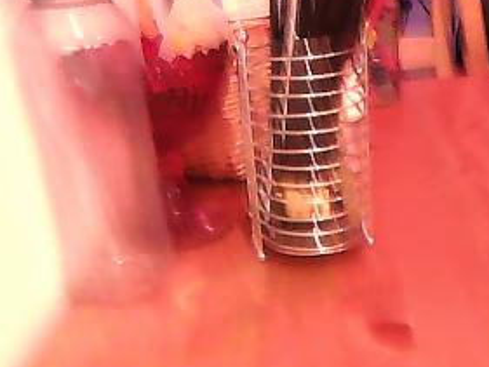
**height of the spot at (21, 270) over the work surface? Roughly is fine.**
~3 cm

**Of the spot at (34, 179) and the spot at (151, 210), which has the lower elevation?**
the spot at (151, 210)

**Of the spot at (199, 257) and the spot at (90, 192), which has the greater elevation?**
the spot at (90, 192)

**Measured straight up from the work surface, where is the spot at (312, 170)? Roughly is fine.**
~5 cm

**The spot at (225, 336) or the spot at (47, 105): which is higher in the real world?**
the spot at (47, 105)

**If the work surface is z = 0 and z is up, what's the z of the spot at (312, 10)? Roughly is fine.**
~15 cm

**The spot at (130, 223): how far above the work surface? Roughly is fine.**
~2 cm

